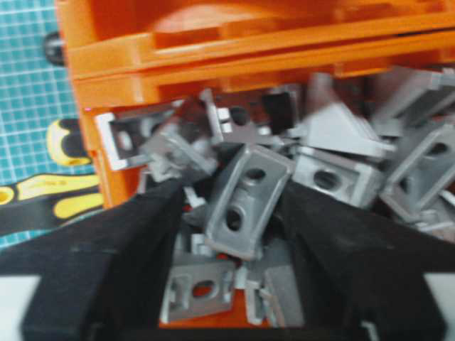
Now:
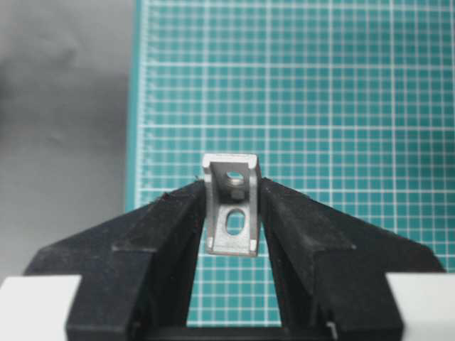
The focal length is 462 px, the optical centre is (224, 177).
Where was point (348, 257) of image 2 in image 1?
on the gripper
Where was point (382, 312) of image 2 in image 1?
on the gripper
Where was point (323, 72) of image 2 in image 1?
out of view
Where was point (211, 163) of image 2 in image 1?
moved
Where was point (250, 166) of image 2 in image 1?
moved
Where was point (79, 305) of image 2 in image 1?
on the gripper
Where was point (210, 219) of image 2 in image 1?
moved
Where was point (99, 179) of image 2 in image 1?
out of view
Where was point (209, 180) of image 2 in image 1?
moved
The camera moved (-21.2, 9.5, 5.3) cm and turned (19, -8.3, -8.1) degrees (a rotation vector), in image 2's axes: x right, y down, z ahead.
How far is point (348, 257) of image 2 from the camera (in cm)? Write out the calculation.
In image 1: it moves with the camera, so can't triangulate
Estimated depth ≈ 8.3 cm
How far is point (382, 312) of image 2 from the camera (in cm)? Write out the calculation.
In image 1: it moves with the camera, so can't triangulate
Estimated depth ≈ 7.6 cm
